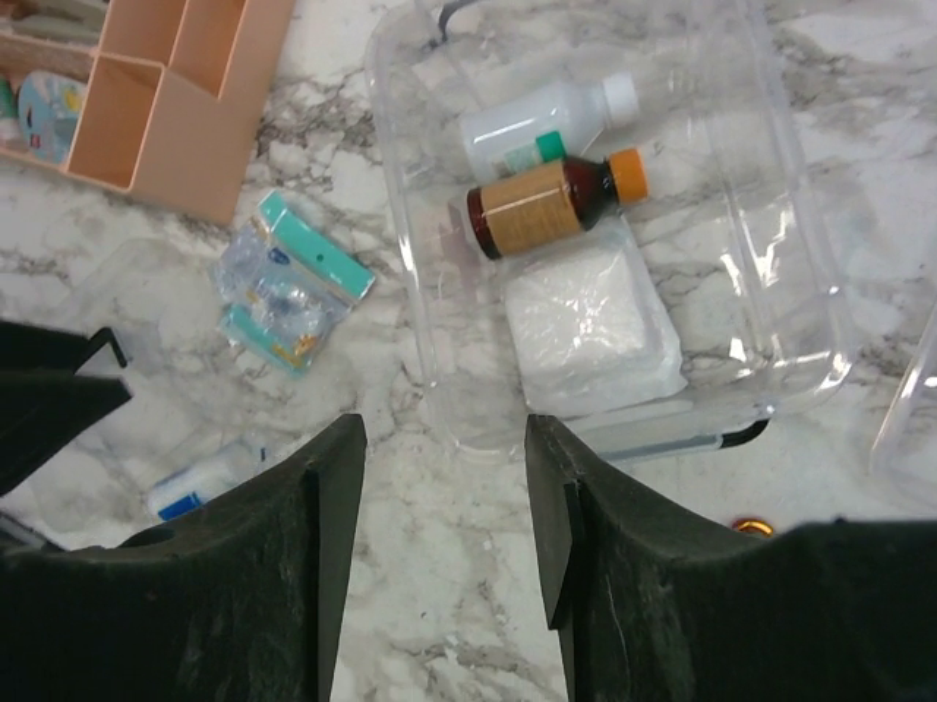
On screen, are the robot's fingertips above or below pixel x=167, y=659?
above
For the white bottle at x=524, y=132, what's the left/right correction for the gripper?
right by 4.0 centimeters
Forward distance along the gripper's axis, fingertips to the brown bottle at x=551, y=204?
18.3 centimeters
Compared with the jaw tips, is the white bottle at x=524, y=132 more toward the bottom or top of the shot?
top
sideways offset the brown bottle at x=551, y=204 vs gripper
right by 5.4 centimeters
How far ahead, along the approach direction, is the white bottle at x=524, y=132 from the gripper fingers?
22.1 centimeters
